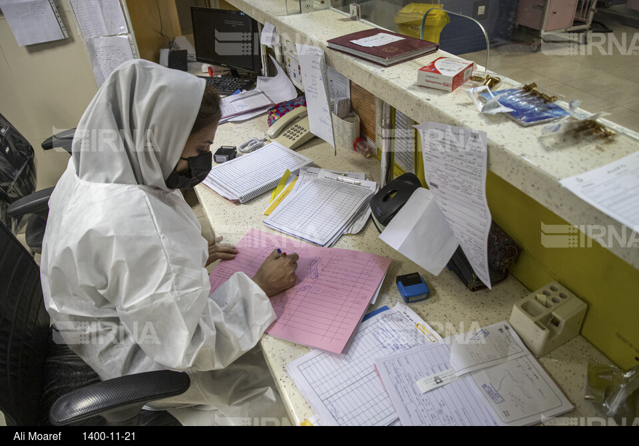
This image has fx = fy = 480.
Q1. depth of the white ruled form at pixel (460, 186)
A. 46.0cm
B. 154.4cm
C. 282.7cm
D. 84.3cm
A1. D

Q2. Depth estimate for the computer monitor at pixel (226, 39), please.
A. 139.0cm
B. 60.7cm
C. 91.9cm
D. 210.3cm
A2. D

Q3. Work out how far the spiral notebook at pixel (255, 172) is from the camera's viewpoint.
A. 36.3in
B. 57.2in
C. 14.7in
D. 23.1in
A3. B

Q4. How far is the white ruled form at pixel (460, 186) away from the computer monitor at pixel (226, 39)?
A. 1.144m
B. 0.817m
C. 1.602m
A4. C

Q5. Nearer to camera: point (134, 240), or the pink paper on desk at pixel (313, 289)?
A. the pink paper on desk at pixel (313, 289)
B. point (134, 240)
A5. B

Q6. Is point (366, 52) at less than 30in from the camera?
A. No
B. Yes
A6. A

